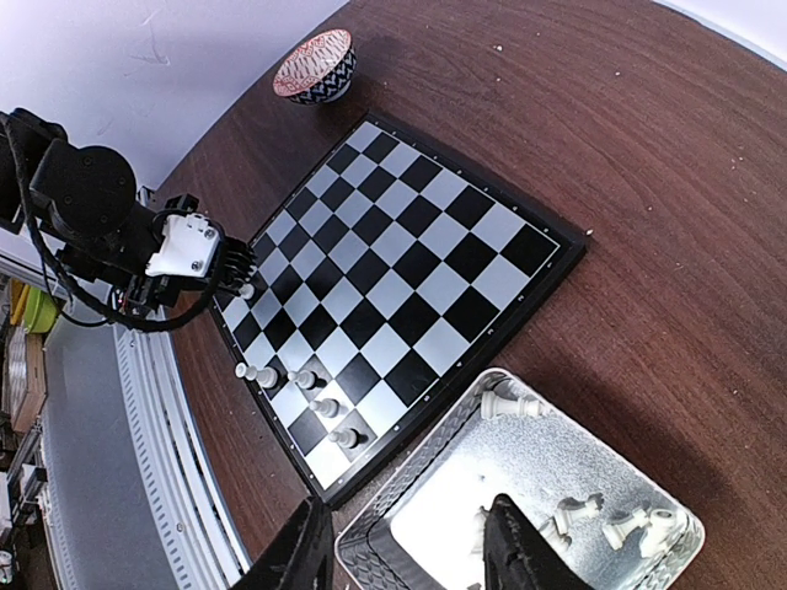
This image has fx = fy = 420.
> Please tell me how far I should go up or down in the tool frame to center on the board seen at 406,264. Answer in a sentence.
In the tool frame, the vertical correction needed to align with the board seen at 406,264 is 27 millimetres down.
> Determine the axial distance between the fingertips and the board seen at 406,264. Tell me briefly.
253 millimetres or so.
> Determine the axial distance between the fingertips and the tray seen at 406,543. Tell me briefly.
108 millimetres or so.
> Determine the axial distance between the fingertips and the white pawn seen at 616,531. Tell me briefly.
64 millimetres or so.
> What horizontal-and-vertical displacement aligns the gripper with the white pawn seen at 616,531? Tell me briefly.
129 millimetres to the right and 127 millimetres down, roughly.
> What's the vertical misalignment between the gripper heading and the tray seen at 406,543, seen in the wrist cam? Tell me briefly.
Roughly 189 millimetres down.
